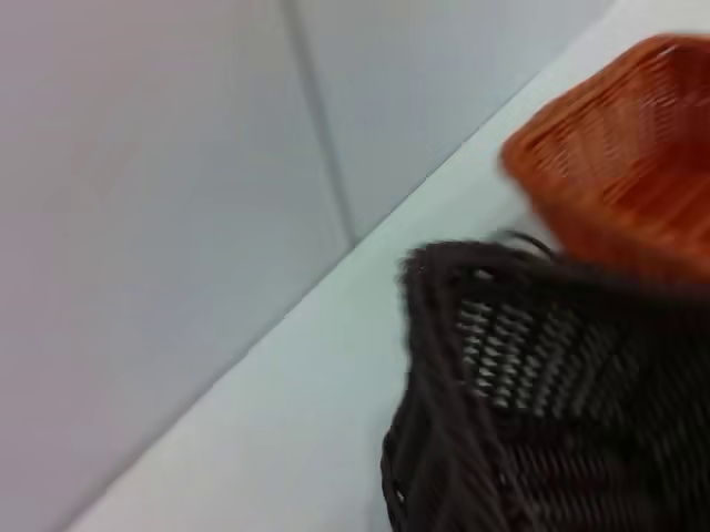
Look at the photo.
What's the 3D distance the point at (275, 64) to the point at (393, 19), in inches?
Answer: 4.2 in
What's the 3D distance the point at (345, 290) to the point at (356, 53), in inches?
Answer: 7.0 in
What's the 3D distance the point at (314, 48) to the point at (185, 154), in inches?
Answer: 4.7 in
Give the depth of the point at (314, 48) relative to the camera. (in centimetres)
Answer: 44.8 cm
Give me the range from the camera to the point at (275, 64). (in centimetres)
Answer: 43.1 cm
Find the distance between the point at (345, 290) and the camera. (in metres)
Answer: 0.534 m
